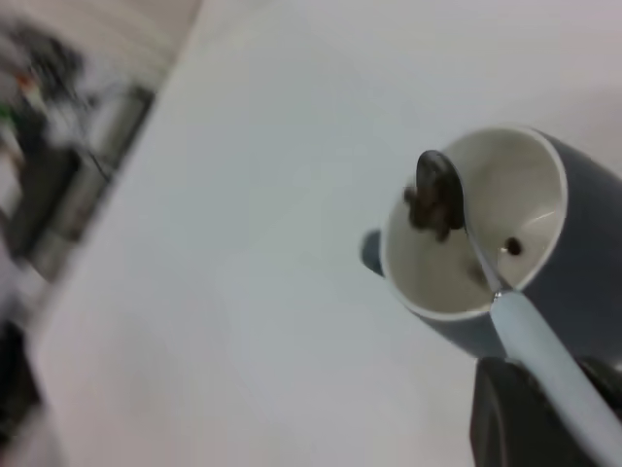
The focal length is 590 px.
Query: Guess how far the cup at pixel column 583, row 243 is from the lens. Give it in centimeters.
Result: 19.3 cm
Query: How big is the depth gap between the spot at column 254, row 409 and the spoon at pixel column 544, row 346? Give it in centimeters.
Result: 28.5 cm
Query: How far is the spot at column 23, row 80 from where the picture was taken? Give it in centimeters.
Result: 213.5 cm
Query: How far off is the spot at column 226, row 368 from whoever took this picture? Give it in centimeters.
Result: 44.1 cm
